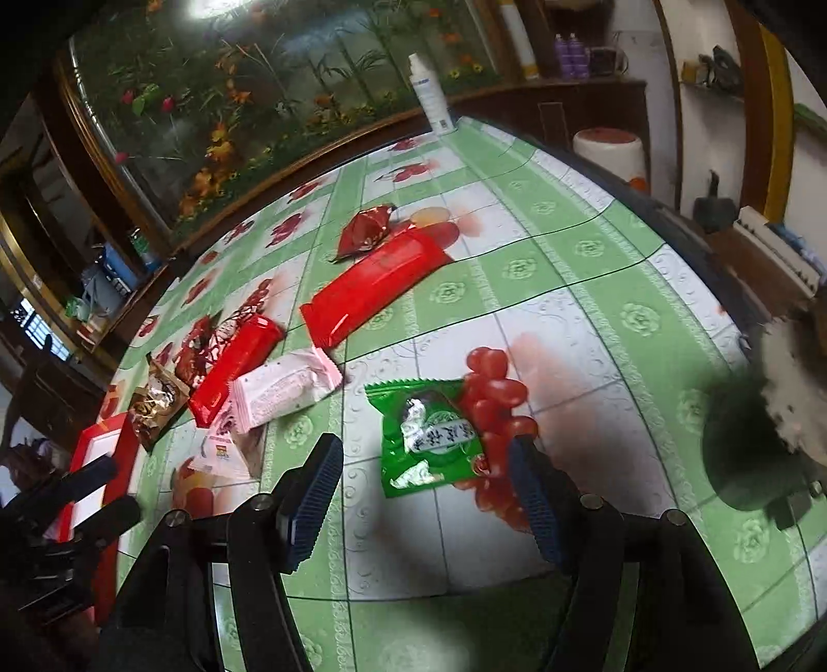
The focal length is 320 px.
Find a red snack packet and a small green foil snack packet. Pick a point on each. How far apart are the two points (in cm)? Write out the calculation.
Red snack packet: at (392, 269), depth ≈ 21.4 cm
Small green foil snack packet: at (432, 446), depth ≈ 12.6 cm
Difference in the image plane ≈ 10.0 cm
Depth difference = 21.4 - 12.6 = 8.8 cm
Total distance = √(difference in the image plane² + depth difference²) = √(10.0² + 8.8²) = 13.3 cm
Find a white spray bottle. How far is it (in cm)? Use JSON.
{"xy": [426, 85], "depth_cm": 40.1}
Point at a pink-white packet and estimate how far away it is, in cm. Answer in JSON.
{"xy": [300, 379], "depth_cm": 17.3}
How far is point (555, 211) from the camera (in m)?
0.217
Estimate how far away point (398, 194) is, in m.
0.339
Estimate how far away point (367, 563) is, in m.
0.114
